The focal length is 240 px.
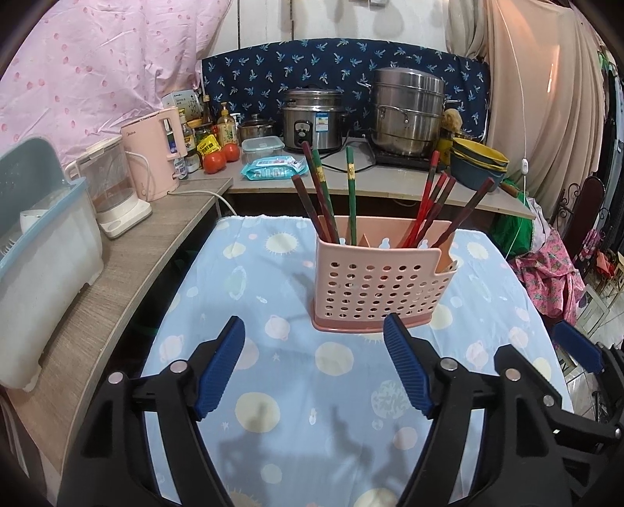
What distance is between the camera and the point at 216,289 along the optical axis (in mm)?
369

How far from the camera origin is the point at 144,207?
1.574 feet

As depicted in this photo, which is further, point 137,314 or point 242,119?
point 242,119

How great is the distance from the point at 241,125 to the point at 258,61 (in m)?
0.346

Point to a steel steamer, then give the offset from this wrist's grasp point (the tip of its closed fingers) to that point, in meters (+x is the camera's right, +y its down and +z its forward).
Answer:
(408, 111), offset (0.318, -0.503, 0.520)

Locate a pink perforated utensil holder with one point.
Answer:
[380,287]

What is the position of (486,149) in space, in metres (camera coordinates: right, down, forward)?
(0.695, -0.412, 0.702)

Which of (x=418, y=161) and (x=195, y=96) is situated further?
(x=195, y=96)

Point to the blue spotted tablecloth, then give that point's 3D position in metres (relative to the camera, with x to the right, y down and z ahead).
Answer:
[273,371], at (-0.048, 0.147, 0.270)

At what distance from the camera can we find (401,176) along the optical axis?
72.7 cm

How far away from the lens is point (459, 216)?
20.8 centimetres

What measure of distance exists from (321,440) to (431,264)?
0.234 meters

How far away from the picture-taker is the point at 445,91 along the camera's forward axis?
819mm

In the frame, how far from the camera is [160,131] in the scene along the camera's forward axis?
1.615 ft

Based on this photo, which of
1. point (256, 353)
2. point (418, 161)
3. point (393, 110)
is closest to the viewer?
point (256, 353)

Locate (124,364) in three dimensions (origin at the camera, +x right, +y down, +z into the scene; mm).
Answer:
(-420, 249, 369)

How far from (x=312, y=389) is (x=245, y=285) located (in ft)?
0.645

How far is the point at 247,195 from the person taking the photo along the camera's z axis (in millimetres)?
769

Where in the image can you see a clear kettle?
[113,195]

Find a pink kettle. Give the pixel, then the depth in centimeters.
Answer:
(152,152), 49.8 centimeters

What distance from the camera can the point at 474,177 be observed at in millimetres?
654

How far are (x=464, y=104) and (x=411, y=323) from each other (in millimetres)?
1088

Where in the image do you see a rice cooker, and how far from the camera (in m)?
(314, 117), 0.773 m
